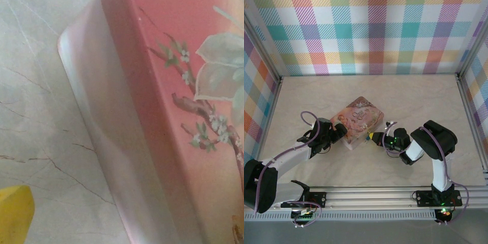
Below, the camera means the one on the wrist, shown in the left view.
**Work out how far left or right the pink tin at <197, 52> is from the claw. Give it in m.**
0.015 right

